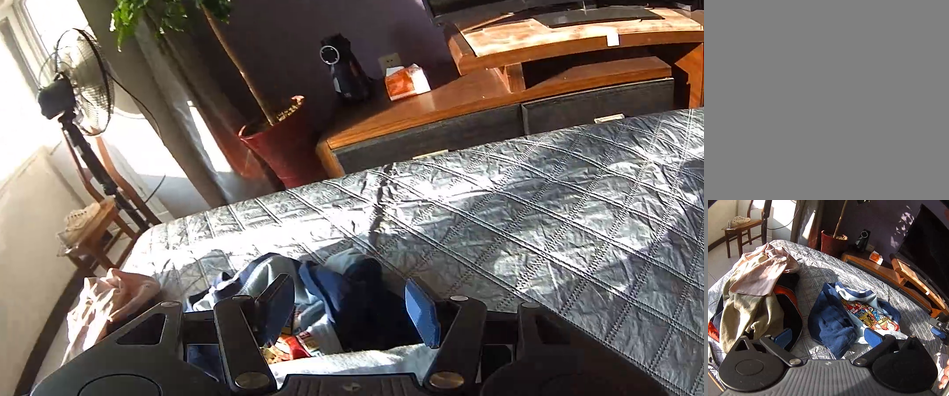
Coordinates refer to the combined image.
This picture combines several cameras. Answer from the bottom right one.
Let me know how far beyond the grey quilted bed at pixel (828, 272) the red plant pot at pixel (834, 242) sits along the viewing direction. (Unit: m) 0.424 meters.
Find which of the wooden TV stand at pixel (904, 272) and pixel (890, 339) lies farther from the camera. The wooden TV stand at pixel (904, 272).
Order pixel (912, 249) and pixel (847, 218) by distance to the camera: which is closest? Pixel (912, 249).
What depth does the camera see pixel (773, 338) at? (Unit: m) 0.093 meters.
